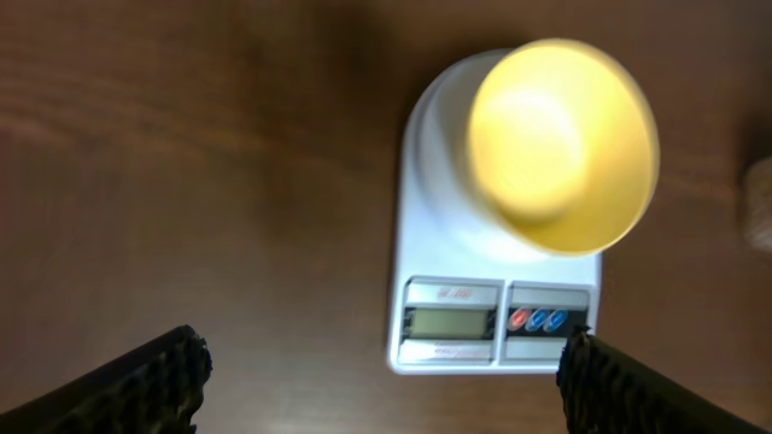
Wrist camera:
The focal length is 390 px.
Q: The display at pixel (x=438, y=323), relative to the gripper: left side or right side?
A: Right
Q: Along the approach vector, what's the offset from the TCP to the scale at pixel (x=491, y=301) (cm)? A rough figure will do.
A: 14 cm
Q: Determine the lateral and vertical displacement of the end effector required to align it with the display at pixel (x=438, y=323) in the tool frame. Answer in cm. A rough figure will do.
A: 3 cm to the right and 10 cm down
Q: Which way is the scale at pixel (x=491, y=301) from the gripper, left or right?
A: Right
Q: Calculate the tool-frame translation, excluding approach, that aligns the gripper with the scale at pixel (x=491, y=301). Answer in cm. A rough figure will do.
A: 7 cm to the right and 9 cm down
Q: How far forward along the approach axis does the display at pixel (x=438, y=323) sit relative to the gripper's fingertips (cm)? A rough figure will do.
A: 13 cm
